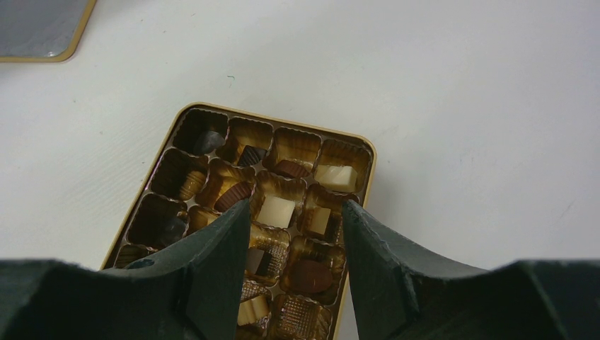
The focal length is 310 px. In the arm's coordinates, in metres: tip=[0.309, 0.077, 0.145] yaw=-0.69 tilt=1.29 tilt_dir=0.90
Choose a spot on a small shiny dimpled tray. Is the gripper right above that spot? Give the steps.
Small shiny dimpled tray: pixel (236, 155)
Where the gripper would land: (304, 242)
Error right in the image ≈ -0.062 m
Error up in the image ≈ 0.082 m
Image right, in the arm's axes = (cos(yaw), sin(yaw)) = (cos(-0.69), sin(-0.69)) = (0.771, -0.637)
Image up, in the arm's axes = (-sin(yaw), cos(yaw)) = (0.637, 0.771)
Move = error right × image right + error up × image up = -0.062 × (0.771, -0.637) + 0.082 × (0.637, 0.771) = (0.004, 0.103) m
Target = tip + move = (0.309, 0.077) + (0.004, 0.103) = (0.313, 0.180) m
Distance to move = √(0.004² + 0.103²) = 0.103 m
Lined up (within 0.02 m)? 0.103 ≥ 0.02, so no
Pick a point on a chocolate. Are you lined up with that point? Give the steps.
Chocolate: pixel (238, 188)
Where the gripper would land: (304, 242)
Error right in the image ≈ -0.056 m
Error up in the image ≈ 0.047 m
Image right, in the arm's axes = (cos(yaw), sin(yaw)) = (cos(-0.69), sin(-0.69)) = (0.771, -0.637)
Image up, in the arm's axes = (-sin(yaw), cos(yaw)) = (0.637, 0.771)
Move = error right × image right + error up × image up = -0.056 × (0.771, -0.637) + 0.047 × (0.637, 0.771) = (-0.013, 0.072) m
Target = tip + move = (0.309, 0.077) + (-0.013, 0.072) = (0.296, 0.149) m
Distance to move = √((-0.013)² + 0.072²) = 0.073 m
Lined up (within 0.02 m)? 0.073 ≥ 0.02, so no
